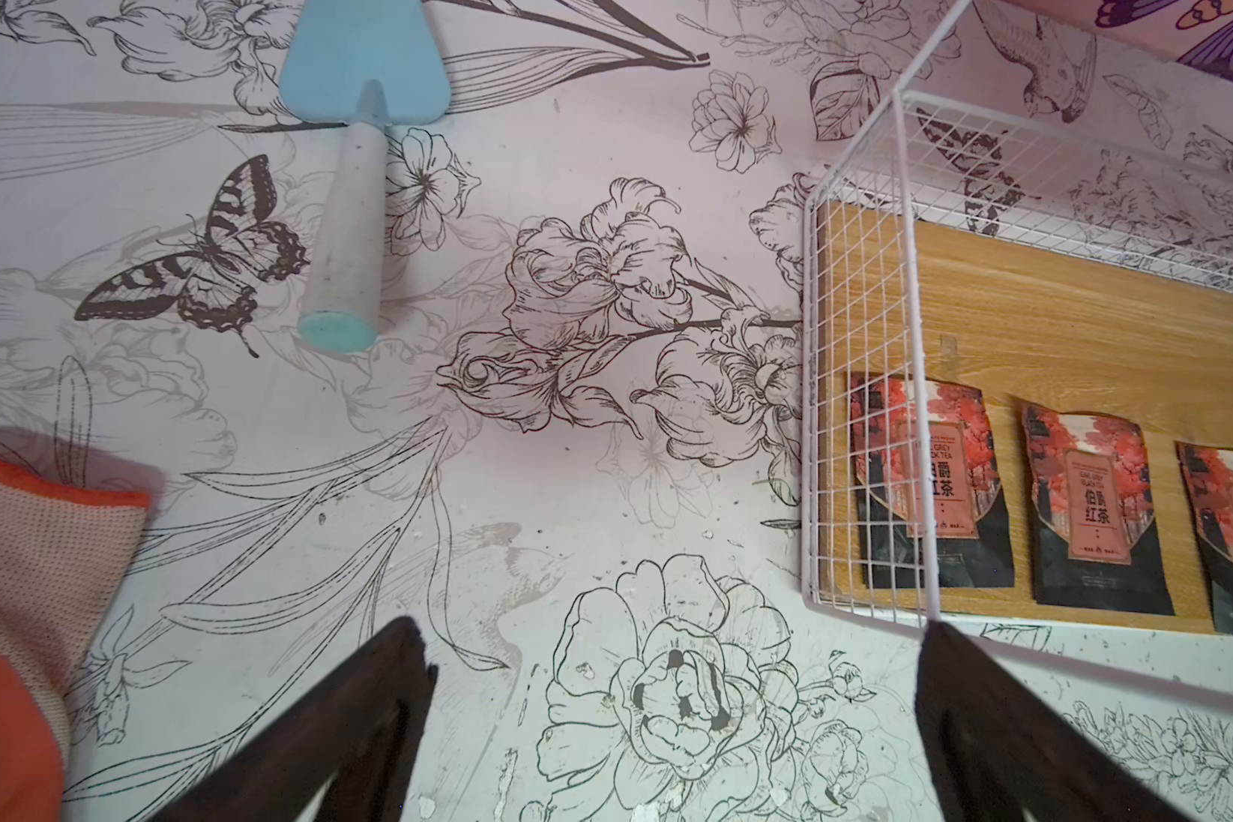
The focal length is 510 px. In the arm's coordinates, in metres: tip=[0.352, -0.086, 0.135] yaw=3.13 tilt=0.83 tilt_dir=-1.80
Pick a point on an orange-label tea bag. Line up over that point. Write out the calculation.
Orange-label tea bag: at (1094, 508)
Going straight down, the gripper lands at: (607, 594)
Offset right in the picture ≈ 0.239 m
Offset up in the picture ≈ 0.032 m
Picture right, in the arm's axes = (cos(yaw), sin(yaw)) = (cos(3.13), sin(3.13)) = (-1.000, 0.012)
Picture up, in the arm's axes = (-sin(yaw), cos(yaw)) = (-0.012, -1.000)
Move = offset right × picture right + offset up × picture up = 0.239 × (-1.000, 0.012) + 0.032 × (-0.012, -1.000) = (-0.239, -0.029) m
Target = tip + move = (0.352, -0.086) + (-0.239, -0.029) = (0.113, -0.115) m
Distance to move = √((-0.239)² + (-0.029)²) = 0.241 m
Lined up to begin with (within 0.02 m)? 0.241 ≥ 0.02, so no
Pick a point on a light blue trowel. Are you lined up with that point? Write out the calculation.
Light blue trowel: at (364, 73)
Going straight down, the gripper lands at: (607, 594)
Offset right in the picture ≈ -0.125 m
Offset up in the picture ≈ 0.218 m
Picture right, in the arm's axes = (cos(yaw), sin(yaw)) = (cos(3.13), sin(3.13)) = (-1.000, 0.012)
Picture up, in the arm's axes = (-sin(yaw), cos(yaw)) = (-0.012, -1.000)
Move = offset right × picture right + offset up × picture up = -0.125 × (-1.000, 0.012) + 0.218 × (-0.012, -1.000) = (0.122, -0.220) m
Target = tip + move = (0.352, -0.086) + (0.122, -0.220) = (0.474, -0.306) m
Distance to move = √(0.122² + (-0.220)²) = 0.252 m
Lined up (within 0.02 m)? 0.252 ≥ 0.02, so no
